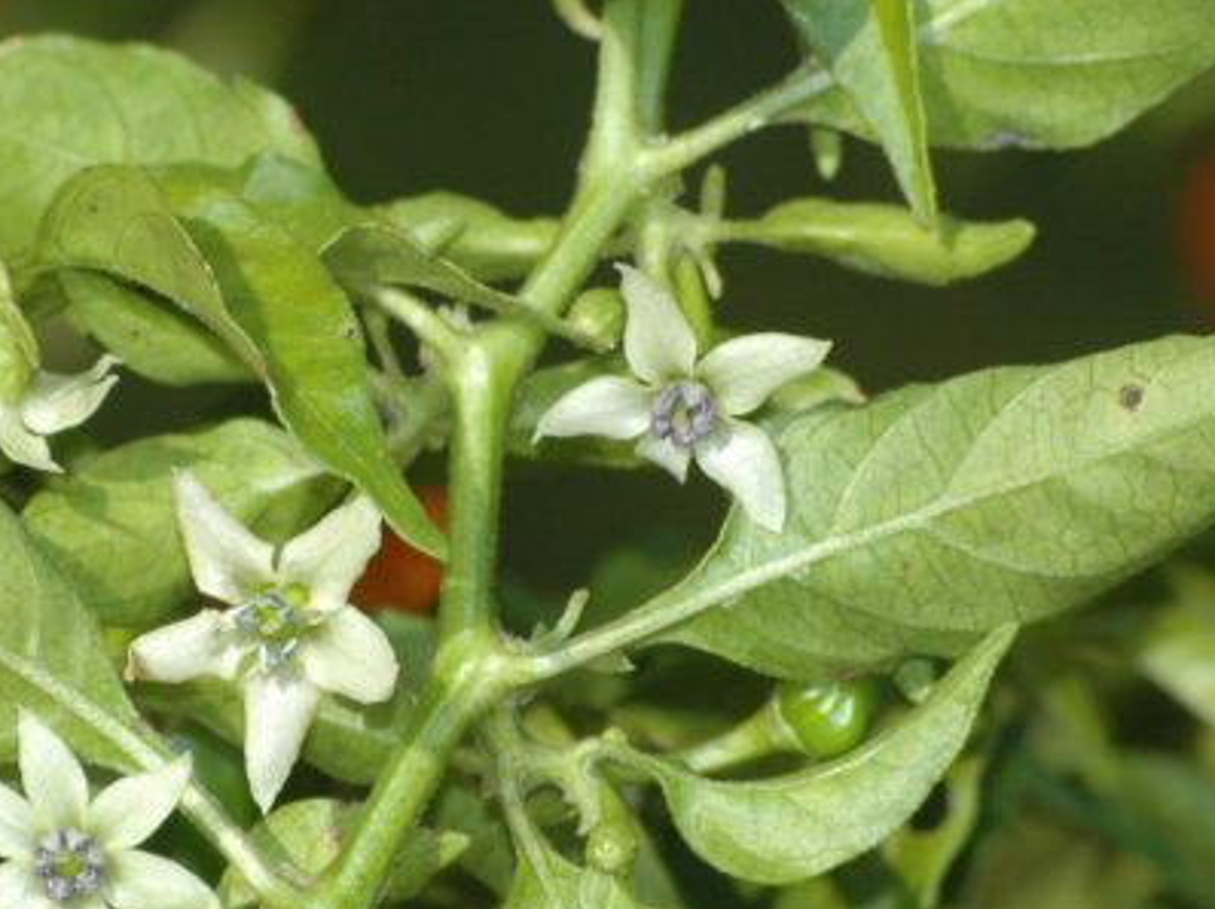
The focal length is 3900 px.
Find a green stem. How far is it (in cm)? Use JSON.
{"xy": [480, 489], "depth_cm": 28.8}
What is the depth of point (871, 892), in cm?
34.7
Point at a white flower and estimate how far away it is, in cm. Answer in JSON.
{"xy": [276, 623], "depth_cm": 28.6}
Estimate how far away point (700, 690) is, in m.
0.344
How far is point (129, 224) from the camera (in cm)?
28.2
